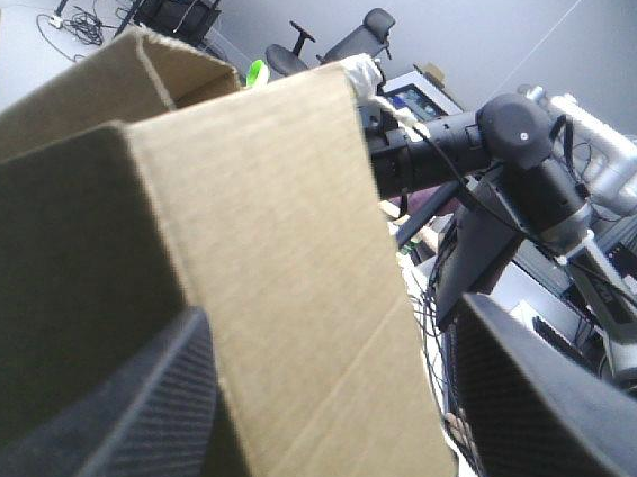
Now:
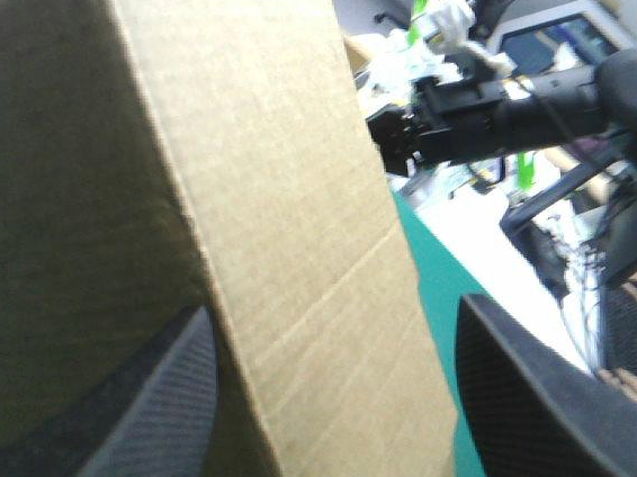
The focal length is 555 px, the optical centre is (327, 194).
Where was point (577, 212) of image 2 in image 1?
[415, 263]
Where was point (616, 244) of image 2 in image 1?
[445, 286]
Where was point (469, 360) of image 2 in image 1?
on the gripper
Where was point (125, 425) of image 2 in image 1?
on the gripper
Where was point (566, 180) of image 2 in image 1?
[400, 232]
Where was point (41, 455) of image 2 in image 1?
on the gripper
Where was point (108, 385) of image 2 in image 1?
on the gripper
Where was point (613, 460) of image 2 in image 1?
on the gripper
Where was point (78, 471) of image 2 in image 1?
on the gripper
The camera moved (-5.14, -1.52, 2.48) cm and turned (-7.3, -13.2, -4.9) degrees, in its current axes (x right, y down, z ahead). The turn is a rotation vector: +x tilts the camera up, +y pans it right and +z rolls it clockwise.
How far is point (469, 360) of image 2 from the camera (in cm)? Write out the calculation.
In image 1: it moves with the camera, so can't triangulate
Estimated depth: about 10.8 cm
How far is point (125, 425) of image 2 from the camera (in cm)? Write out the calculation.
In image 1: it moves with the camera, so can't triangulate
Estimated depth: about 7.5 cm
